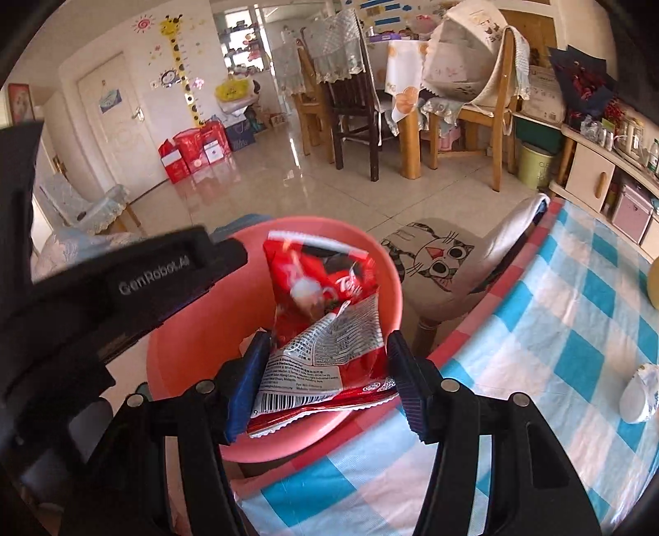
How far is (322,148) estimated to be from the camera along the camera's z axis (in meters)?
1.886

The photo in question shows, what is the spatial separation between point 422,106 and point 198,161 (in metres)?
2.325

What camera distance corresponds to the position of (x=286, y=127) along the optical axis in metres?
2.808

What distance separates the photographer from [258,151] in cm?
230.9

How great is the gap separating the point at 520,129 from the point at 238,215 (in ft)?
5.693

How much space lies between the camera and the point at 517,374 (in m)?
0.149

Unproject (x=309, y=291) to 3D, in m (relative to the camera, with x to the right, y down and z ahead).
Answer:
(-0.010, 0.009, 0.121)

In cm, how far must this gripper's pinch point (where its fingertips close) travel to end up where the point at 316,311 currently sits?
2.2

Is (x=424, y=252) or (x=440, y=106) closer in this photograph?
(x=424, y=252)

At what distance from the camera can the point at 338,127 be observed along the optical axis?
133.2 cm

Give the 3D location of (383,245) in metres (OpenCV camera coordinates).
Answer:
(0.119, -0.061, 0.568)

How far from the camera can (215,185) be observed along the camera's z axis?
1873mm

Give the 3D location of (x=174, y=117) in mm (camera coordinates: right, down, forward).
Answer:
(-1816, -1801, 2107)

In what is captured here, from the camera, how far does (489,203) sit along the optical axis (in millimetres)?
1058

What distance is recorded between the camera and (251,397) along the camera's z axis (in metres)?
0.082

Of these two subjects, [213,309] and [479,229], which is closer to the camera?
[213,309]

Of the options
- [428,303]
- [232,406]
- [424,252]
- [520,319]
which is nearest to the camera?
[232,406]

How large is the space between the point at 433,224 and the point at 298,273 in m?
0.555

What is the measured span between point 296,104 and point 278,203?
900mm

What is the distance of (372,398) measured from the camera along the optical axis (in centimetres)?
9.7

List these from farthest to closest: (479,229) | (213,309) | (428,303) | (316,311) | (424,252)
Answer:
(479,229) → (424,252) → (428,303) → (213,309) → (316,311)

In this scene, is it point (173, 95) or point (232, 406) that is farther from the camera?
point (173, 95)

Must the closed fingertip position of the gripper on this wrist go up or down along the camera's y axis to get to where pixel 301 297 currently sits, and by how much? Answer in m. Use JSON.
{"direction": "up", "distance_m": 0.025}

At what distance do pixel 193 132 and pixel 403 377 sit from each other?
298.4cm

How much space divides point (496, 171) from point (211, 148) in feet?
8.660

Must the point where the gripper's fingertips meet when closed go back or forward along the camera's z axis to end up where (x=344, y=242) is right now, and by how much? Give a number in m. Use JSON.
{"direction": "forward", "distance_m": 0.105}

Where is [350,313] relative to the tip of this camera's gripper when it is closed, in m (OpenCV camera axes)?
(0.008, -0.018, -0.014)
